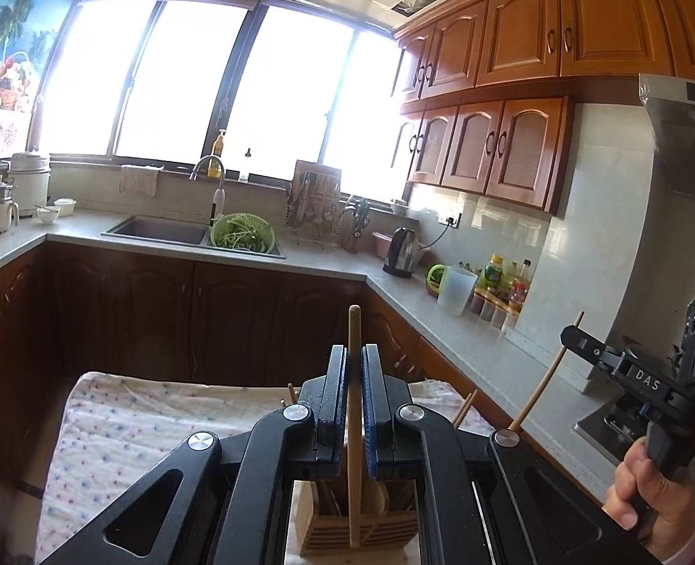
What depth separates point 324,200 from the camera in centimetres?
153.8

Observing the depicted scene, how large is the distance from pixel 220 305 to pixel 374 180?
129.8 centimetres

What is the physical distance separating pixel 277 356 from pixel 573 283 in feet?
3.923

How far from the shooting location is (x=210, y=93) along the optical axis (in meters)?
1.442

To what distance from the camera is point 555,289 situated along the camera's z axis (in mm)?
823

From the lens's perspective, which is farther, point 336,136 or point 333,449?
point 336,136

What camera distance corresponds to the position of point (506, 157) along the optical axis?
38.71 inches

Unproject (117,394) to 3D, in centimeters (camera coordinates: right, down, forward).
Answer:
(-39.0, 19.1, 39.1)

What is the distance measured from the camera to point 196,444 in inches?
2.46

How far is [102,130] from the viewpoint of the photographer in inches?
48.89

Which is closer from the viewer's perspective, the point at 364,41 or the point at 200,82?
the point at 200,82

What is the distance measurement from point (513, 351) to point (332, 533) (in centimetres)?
84.8

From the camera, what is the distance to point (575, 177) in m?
0.756

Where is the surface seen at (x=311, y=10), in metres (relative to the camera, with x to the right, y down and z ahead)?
(-0.230, -1.701, 1.375)

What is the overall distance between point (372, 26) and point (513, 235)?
1.623 meters

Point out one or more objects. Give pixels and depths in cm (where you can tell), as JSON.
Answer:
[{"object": "sink", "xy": [161, 232]}, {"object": "dotted cloth", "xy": [131, 427], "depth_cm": 35.2}, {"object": "grey L-shaped counter", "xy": [466, 342], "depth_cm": 87.7}, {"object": "thick wooden utensil handle", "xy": [354, 427]}, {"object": "slatted wooden utensil holder", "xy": [361, 523]}]

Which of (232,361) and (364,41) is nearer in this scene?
(232,361)

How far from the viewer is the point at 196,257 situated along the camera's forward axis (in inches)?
41.66
